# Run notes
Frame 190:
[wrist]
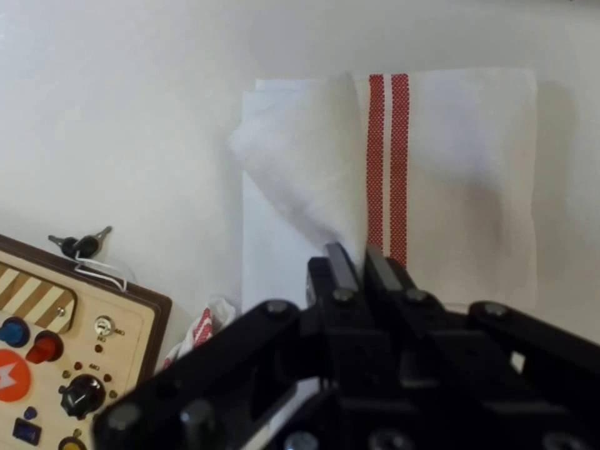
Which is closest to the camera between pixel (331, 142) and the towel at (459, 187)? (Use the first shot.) pixel (331, 142)
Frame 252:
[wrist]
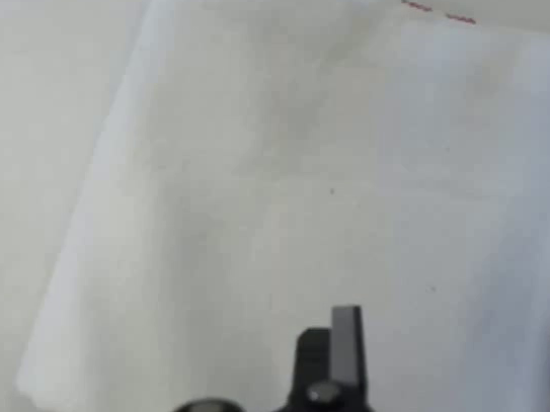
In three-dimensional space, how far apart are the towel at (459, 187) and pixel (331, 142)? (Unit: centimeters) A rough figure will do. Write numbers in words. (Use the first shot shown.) thirteen centimetres
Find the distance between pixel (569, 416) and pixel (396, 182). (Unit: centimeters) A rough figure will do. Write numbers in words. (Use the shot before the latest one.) twenty-one centimetres
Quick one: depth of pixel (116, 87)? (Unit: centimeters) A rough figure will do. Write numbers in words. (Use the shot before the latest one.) thirty-two centimetres
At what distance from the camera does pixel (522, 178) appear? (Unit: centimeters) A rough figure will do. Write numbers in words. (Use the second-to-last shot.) twenty-eight centimetres
